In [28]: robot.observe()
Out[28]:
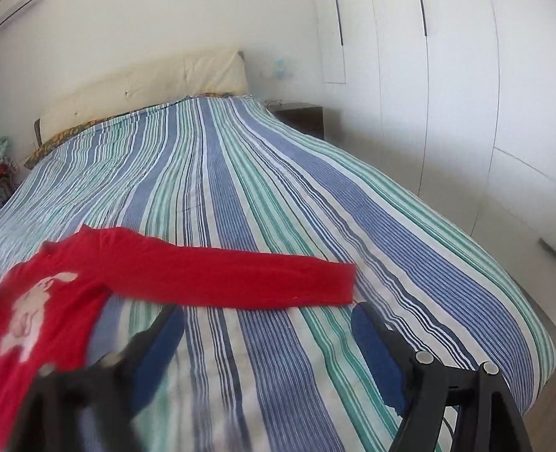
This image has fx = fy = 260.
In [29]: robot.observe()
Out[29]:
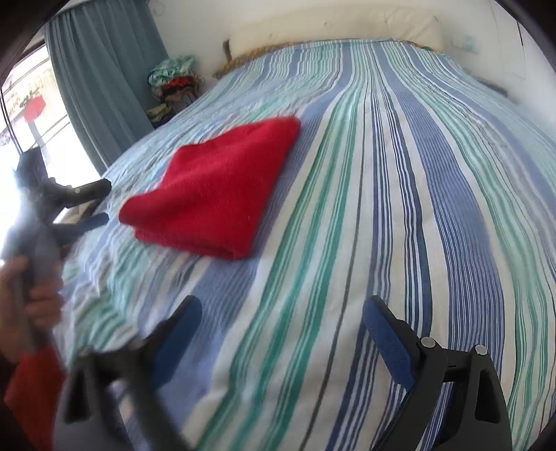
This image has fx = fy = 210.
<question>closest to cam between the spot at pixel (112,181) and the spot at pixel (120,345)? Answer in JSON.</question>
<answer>{"result": "spot at pixel (120,345)"}</answer>
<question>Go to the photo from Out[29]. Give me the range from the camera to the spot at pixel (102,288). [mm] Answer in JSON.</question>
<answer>{"result_mm": 233}</answer>
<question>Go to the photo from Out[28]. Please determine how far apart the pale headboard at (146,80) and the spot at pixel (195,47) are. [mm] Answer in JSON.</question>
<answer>{"result_mm": 422}</answer>
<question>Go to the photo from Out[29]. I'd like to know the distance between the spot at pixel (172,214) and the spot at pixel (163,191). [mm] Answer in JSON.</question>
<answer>{"result_mm": 34}</answer>
